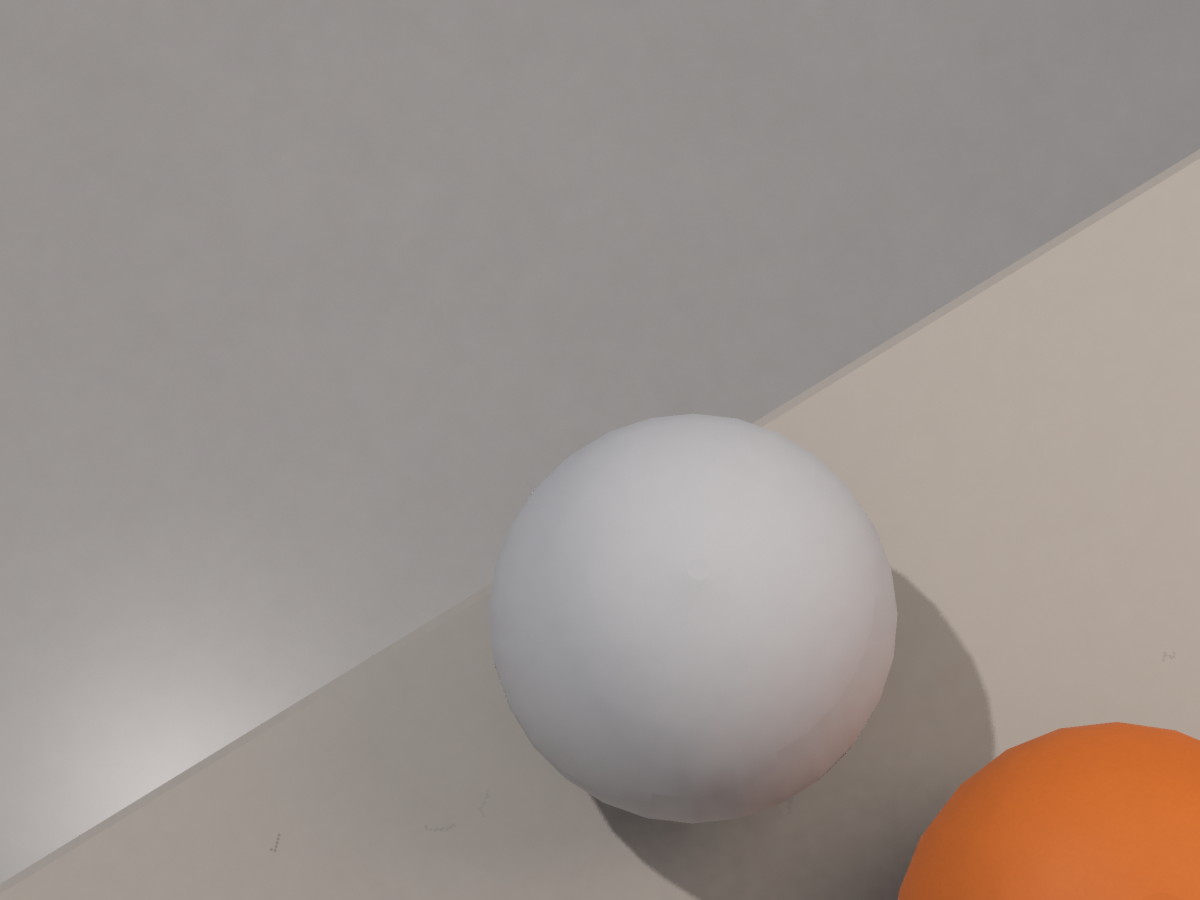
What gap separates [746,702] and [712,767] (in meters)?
0.01

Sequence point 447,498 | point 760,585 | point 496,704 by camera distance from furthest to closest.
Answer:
point 447,498
point 496,704
point 760,585

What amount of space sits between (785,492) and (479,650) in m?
0.08

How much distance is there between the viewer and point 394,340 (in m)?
1.27

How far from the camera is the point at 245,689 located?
1224 mm

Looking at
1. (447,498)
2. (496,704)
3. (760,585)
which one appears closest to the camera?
(760,585)

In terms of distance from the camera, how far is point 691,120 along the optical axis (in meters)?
1.30

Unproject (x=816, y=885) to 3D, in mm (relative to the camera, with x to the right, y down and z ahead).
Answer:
(37, 75, 447)

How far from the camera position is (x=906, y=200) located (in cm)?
129.3

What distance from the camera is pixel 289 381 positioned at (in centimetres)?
126.7

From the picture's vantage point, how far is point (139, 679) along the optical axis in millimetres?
1226

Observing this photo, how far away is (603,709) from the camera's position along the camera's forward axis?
15.69 inches

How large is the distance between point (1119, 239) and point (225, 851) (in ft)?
0.65

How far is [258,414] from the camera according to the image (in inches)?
49.71

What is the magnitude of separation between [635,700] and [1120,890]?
77mm

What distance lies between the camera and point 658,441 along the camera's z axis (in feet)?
1.35

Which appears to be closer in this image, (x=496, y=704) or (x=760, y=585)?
(x=760, y=585)

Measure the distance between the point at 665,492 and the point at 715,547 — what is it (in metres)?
0.01

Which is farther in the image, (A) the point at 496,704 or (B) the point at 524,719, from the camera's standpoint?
(A) the point at 496,704

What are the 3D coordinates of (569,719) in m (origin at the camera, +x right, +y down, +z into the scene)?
(-0.005, 0.042, 0.403)

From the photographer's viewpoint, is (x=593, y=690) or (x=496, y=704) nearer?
(x=593, y=690)

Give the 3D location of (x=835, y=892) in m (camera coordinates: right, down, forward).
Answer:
(0.041, 0.076, 0.446)
